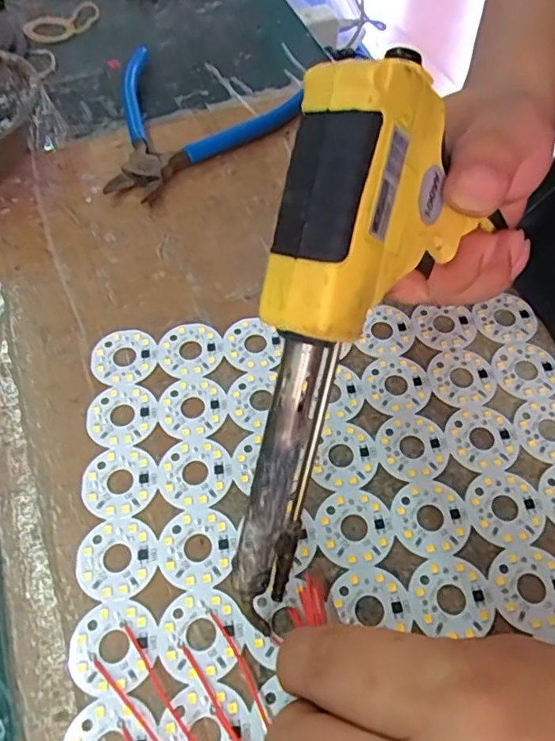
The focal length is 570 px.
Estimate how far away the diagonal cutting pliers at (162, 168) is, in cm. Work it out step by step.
Edge pixels: (123, 74), (300, 112)
Physical span across the view ≈ 11.6 cm
Span in the image = sqrt((300 - 123)^2 + (112 - 74)^2) = 181 px
Depth = focal length * physical span / span in the image = 570 * 11.6 / 181 = 36.5 cm
